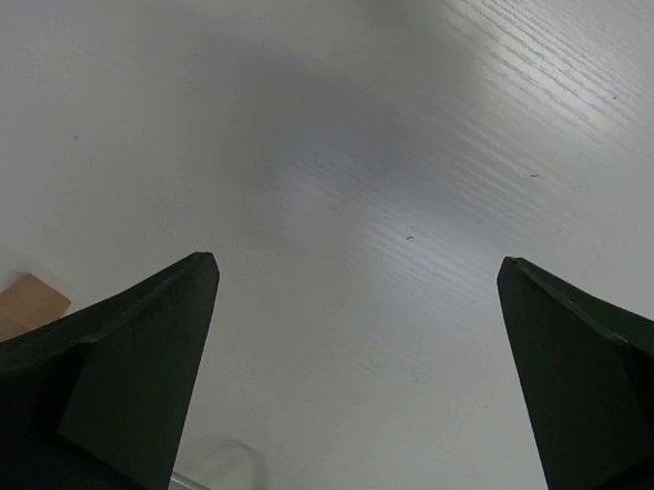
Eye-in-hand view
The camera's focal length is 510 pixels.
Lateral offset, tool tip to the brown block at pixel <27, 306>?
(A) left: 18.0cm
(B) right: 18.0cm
(A) left: 18.0cm

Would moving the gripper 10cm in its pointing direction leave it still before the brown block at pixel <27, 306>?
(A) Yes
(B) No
(B) No

